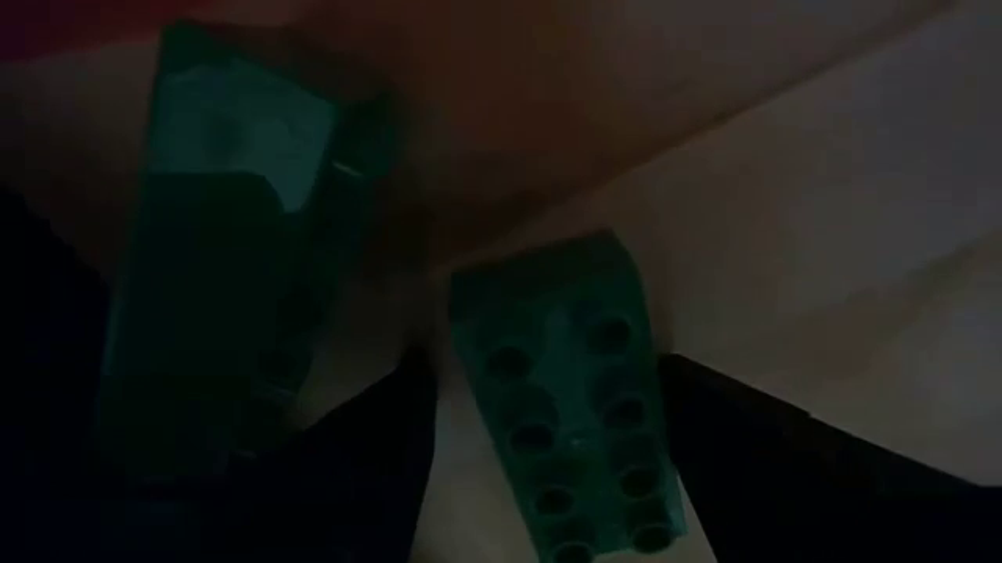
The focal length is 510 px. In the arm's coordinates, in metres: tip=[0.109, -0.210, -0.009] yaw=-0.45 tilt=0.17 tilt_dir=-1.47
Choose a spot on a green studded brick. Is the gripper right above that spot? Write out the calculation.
Green studded brick: pixel (572, 393)
Where the gripper would land: (551, 374)
Gap right in the image ≈ 0.000 m
Gap up in the image ≈ 0.010 m (as if seen from straight overhead; perspective puts the point's pixel below the landing spot)
Image right, in the arm's axes = (cos(yaw), sin(yaw)) = (cos(-0.45), sin(-0.45)) = (0.900, -0.435)
Image up, in the arm's axes = (-sin(yaw), cos(yaw)) = (0.435, 0.900)
Move = gap right × image right + gap up × image up = 0.000 × (0.900, -0.435) + 0.010 × (0.435, 0.900) = (0.004, 0.009) m
Goal = tip + move = (0.109, -0.210) + (0.004, 0.009) = (0.113, -0.201) m
Distance to move = √(0.004² + 0.009²) = 0.010 m
Lined up (within 0.02 m)? 0.010 < 0.02, so yes
